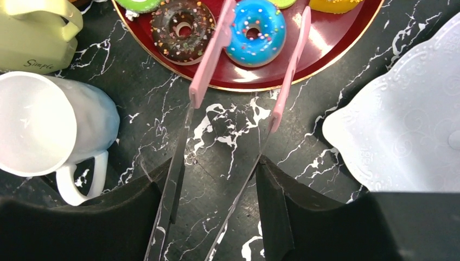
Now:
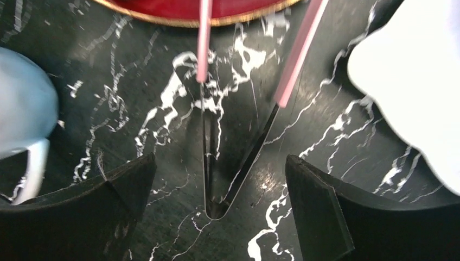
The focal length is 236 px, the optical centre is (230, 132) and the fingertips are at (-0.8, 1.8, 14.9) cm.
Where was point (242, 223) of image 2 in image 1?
[239, 229]
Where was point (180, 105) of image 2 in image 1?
[206, 138]
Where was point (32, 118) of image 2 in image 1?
[107, 136]
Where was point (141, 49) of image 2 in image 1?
[185, 97]
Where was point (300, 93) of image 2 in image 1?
[290, 139]
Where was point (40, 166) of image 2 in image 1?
[103, 169]
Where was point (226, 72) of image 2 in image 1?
[242, 119]
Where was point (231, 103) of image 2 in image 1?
[243, 141]
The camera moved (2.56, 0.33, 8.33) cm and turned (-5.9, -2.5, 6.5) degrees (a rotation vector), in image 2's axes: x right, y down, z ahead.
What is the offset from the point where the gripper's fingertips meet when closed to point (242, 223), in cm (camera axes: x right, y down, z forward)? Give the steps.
Same point in image 1: (239, 229)
Lens distortion: small
Without the rotation = (239, 229) rotated by (5.9, 2.5, -6.5) degrees = (258, 200)
Disparity in y = 200 - 223 = -23 px
Pixels from centre = 200 - 132 = 68 px
Depth = (focal length × move down - pixels from centre × move ahead) / disparity = (236 × 0.33 - 68 × 8.33) / (-23) = (77.88 - 566.44) / (-23) = -488.56 / (-23) = 21.2 cm
Right of the camera = (x - centre x) × depth / focal length = (242 - 230) × 21.2 / 236 = 1.1 cm
Down from the camera = (y - centre y) × depth / focal length = (223 - 132) × 21.2 / 236 = 8.2 cm
Offset = (right, down, depth) - fingertips = (1.1, 8.2, 21.2) - (-0.8, 1.8, 14.9) = (1.9, 6.4, 6.3) cm
Would the fingertips close on that exact spot? no
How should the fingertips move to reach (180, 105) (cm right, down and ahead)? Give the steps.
Same point in image 1: (206, 138)
Lens distortion: small
Without the rotation = (206, 138) rotated by (5.9, 2.5, -6.5) degrees = (216, 116)
Disparity in x = 216 - 180 = 36 px
Pixels from centre = 216 - 230 = -14 px
Depth = (focal length × move right - pixels from centre × move ahead) / disparity = (236 × 2.56 - (-14) × 8.33) / 36 = (604.16 - (-116.62)) / 36 = 720.78 / 36 = 20.0 cm
Right of the camera = (x - centre x) × depth / focal length = (180 - 230) × 20.0 / 236 = -4.2 cm
Down from the camera = (y - centre y) × depth / focal length = (105 - 132) × 20.0 / 236 = -2.3 cm
Offset = (right, down, depth) - fingertips = (-4.2, -2.3, 20.0) - (-0.8, 1.8, 14.9) = (-3.4, -4.1, 5.1) cm
Would the fingertips close on that exact spot? no
